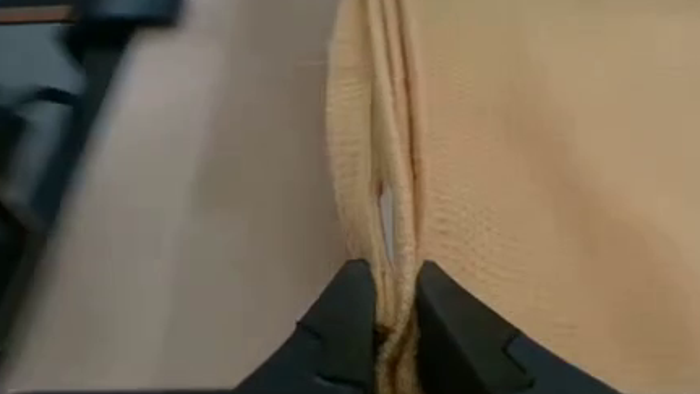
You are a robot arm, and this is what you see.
the spot at pixel (472, 232) depth from viewpoint: 145mm
farther target (the spot at pixel (277, 31), the spot at pixel (78, 347)): the spot at pixel (277, 31)
measured depth of the spot at pixel (119, 312): 158mm
deeper object, the spot at pixel (42, 364) vs the spot at pixel (240, 111): the spot at pixel (240, 111)
sensor-to-spot at pixel (302, 378) distance: 60mm
est. distance the spot at pixel (42, 364) to the spot at pixel (240, 111): 111mm
